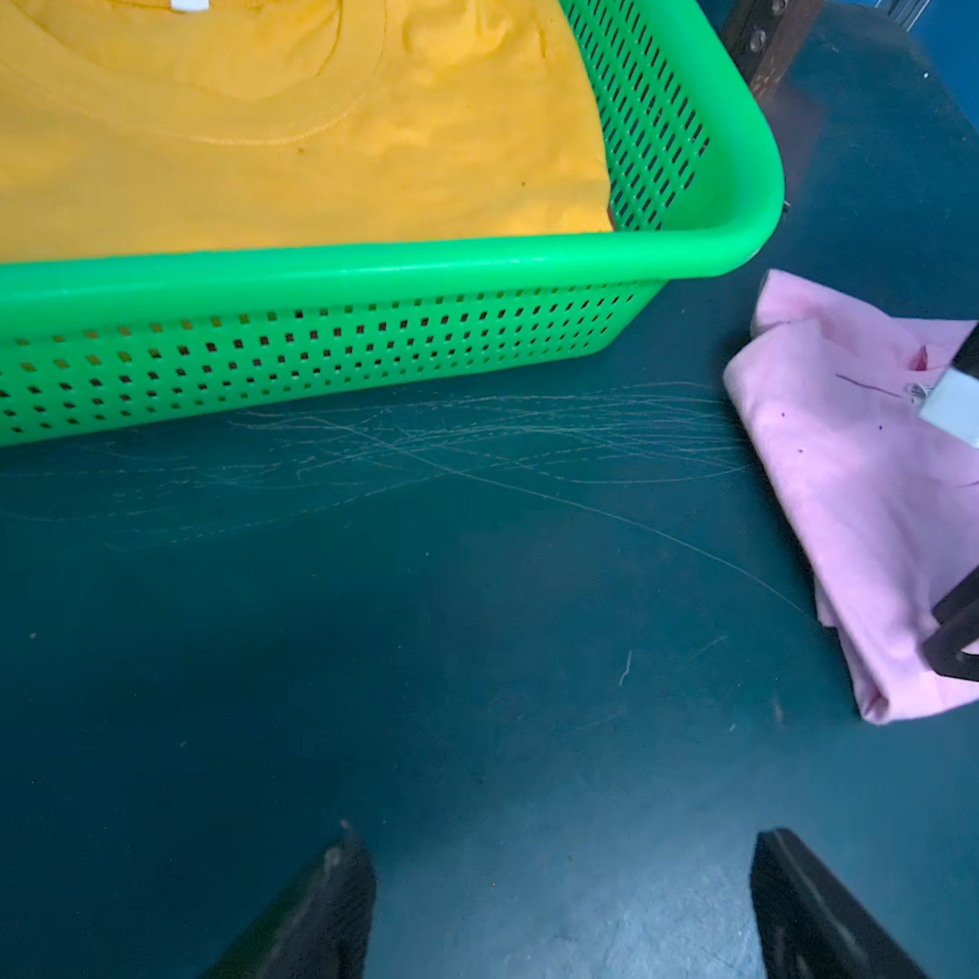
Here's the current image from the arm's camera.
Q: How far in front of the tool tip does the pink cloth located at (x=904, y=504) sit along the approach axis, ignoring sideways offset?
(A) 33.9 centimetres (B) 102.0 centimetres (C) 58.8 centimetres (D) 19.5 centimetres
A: D
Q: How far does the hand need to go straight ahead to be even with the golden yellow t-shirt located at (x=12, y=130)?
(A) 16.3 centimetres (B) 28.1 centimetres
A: A
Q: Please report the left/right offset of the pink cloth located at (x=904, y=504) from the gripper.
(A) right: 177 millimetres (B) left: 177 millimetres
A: A
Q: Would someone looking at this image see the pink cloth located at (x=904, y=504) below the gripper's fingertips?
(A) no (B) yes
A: A
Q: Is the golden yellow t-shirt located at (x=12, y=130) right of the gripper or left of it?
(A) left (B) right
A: A
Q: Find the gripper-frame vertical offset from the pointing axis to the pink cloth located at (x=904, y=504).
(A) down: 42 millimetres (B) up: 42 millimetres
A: A
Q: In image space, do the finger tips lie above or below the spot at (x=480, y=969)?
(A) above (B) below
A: A
